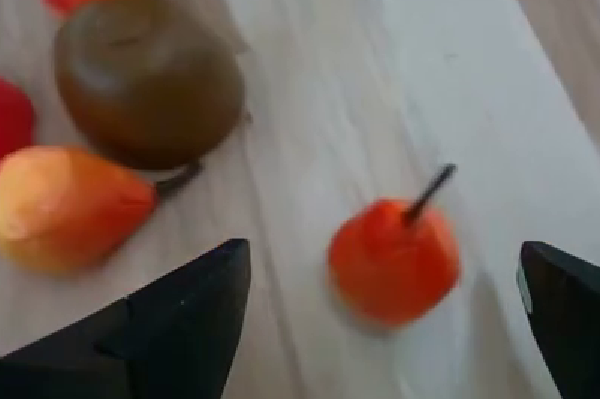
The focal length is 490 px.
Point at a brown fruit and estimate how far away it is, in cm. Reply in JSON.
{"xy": [145, 78], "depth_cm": 12.2}
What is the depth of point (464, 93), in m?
0.149
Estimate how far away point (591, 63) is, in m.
0.152
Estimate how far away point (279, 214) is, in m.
0.135
